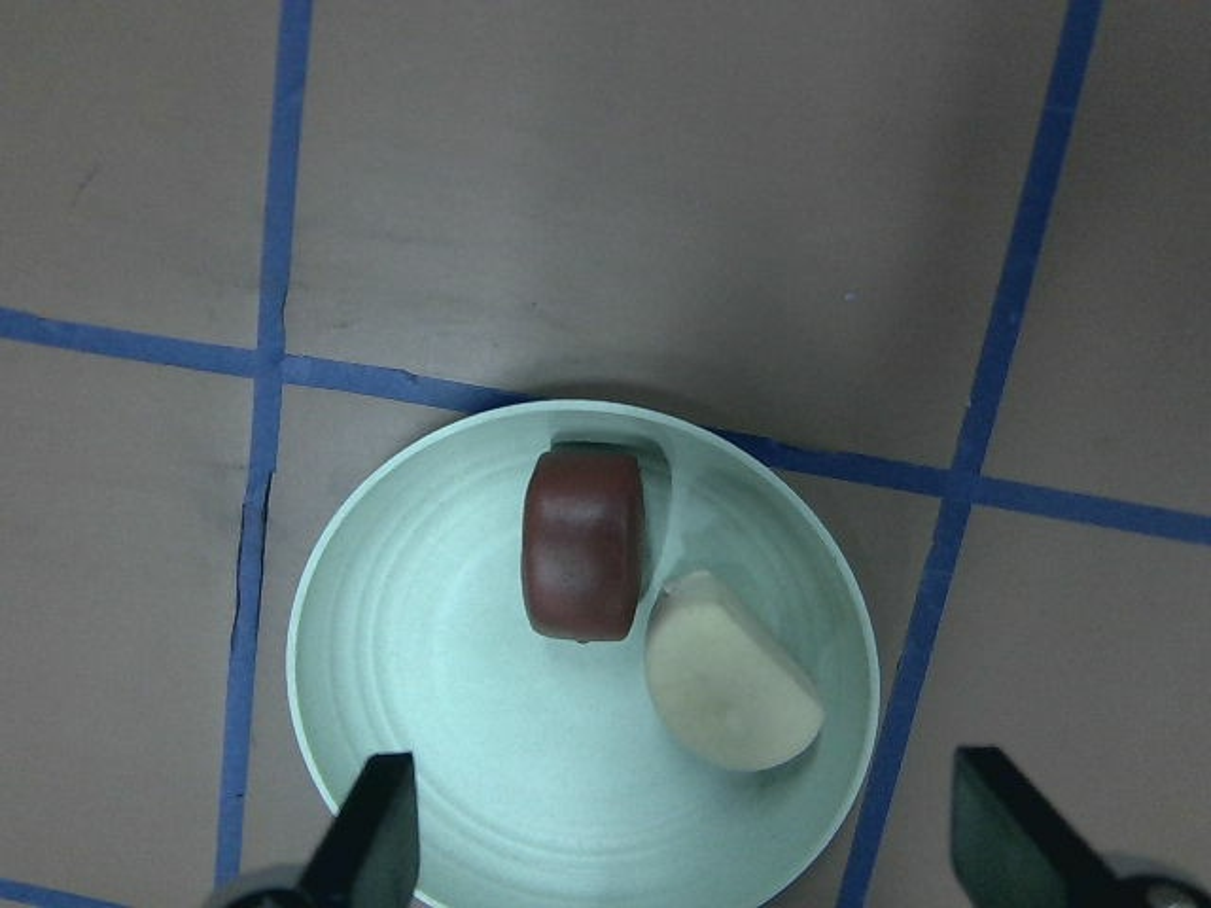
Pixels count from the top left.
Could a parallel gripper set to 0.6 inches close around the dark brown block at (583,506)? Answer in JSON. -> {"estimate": false}
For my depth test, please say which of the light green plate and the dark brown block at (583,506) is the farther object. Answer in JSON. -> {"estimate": "light green plate"}
